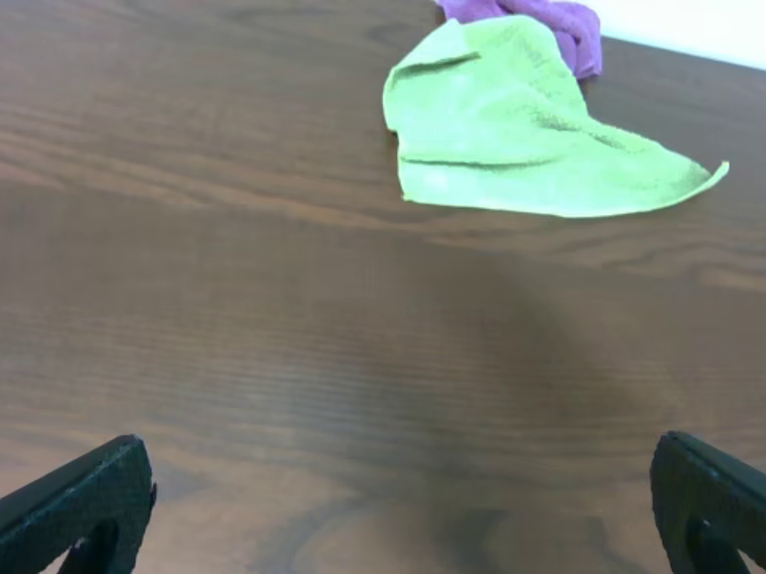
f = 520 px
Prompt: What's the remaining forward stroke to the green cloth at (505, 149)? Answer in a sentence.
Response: Depth-wise, along the approach, the green cloth at (505, 149) lies in front of the fingers by 35.3 centimeters.

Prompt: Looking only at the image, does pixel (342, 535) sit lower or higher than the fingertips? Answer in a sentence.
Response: In the image, pixel (342, 535) appears lower than the fingertips.

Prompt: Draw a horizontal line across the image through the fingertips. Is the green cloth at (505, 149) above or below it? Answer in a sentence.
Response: The green cloth at (505, 149) appears above the fingertips in the image.

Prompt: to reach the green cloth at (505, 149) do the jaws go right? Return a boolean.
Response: True

